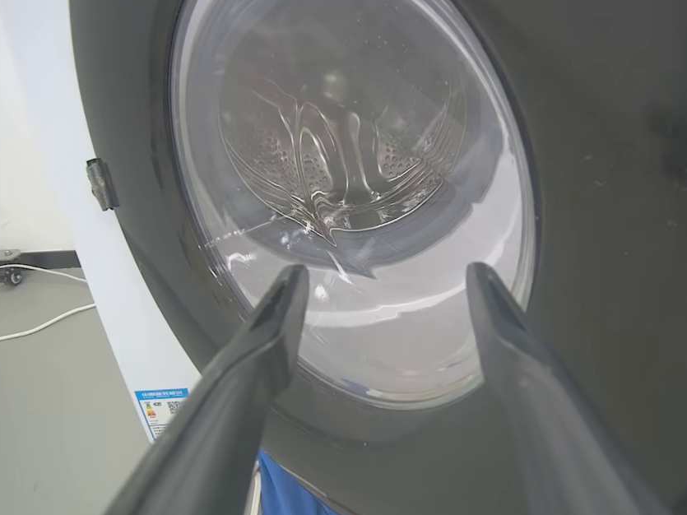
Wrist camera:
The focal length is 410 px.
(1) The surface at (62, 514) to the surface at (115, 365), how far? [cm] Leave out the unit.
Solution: 28.6
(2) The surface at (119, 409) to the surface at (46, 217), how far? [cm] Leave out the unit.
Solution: 58.2
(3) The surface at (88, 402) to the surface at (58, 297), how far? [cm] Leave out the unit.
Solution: 38.6
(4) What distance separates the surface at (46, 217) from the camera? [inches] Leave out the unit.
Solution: 41.3
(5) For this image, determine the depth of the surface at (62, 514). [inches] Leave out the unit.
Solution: 22.9
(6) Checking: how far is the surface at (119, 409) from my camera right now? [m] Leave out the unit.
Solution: 0.734
